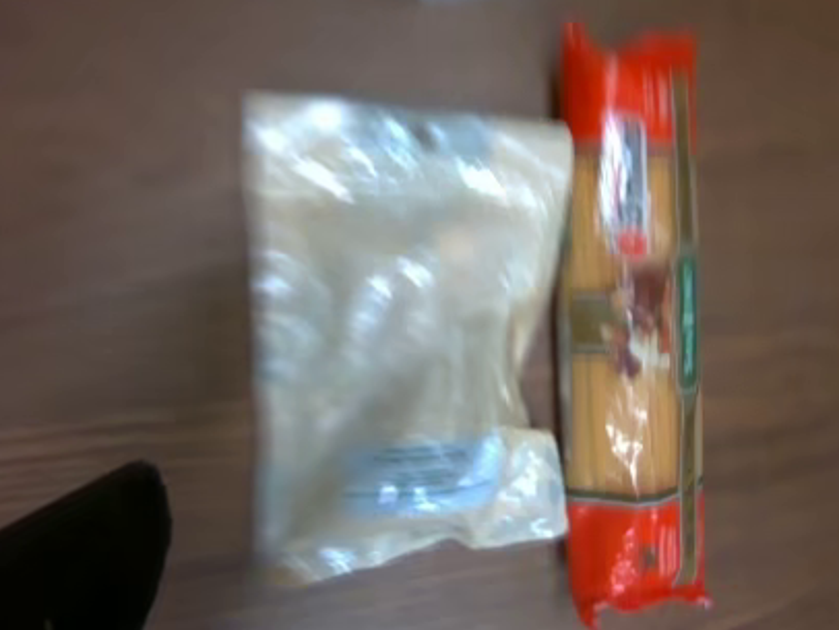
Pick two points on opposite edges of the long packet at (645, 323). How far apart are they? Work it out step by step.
Physical size ≈ 7.2 cm
Opposite edges: (558, 327), (695, 322)
Apparent size = √((695 - 558)² + (327 - 322)²) = 137 px
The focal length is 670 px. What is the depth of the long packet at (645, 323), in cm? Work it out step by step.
Distance from the camera = focal length × physical size / apparent size = 670 × 7.2 / 137 = 35.2 cm
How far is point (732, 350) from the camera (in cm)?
40.4
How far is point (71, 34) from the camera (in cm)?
31.7
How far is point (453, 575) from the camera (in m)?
0.353
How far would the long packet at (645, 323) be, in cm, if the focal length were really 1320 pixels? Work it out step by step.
Distance from the camera = focal length × physical size / apparent size = 1320 × 7.2 / 137 = 69.4 cm
